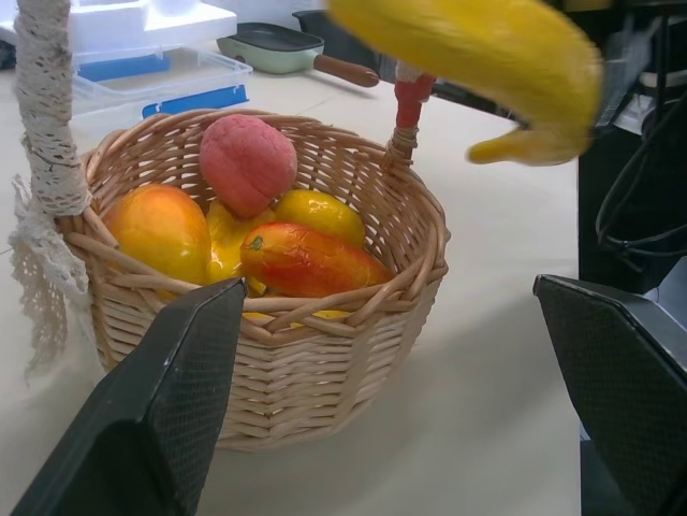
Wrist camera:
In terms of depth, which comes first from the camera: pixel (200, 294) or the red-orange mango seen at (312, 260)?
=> pixel (200, 294)
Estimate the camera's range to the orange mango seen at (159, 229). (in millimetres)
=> 203 mm
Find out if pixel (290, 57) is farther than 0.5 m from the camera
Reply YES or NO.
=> YES
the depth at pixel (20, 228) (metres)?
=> 0.156 m
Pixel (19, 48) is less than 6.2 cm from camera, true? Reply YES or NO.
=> NO
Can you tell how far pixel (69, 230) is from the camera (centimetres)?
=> 16.1 cm
